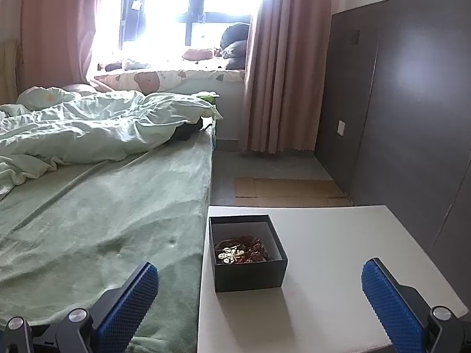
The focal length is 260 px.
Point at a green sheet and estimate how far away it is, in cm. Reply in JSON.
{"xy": [50, 236], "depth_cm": 38.4}
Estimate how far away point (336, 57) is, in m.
1.581
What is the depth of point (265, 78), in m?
1.675
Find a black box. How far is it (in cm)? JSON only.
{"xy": [257, 275], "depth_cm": 35.0}
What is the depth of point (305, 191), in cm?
157.7
